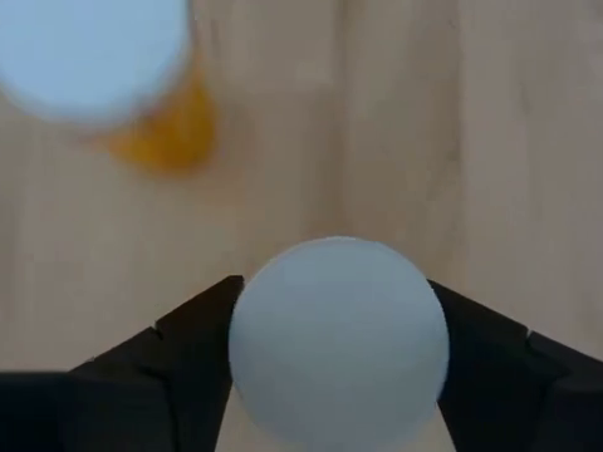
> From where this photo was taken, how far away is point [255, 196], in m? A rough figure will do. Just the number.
0.15
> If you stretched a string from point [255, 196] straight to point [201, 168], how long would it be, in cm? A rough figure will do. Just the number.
2
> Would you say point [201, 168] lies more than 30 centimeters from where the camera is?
No
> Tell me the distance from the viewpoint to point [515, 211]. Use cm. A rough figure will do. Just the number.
15
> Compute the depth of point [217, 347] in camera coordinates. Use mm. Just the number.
78
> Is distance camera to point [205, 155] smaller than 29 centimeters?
Yes
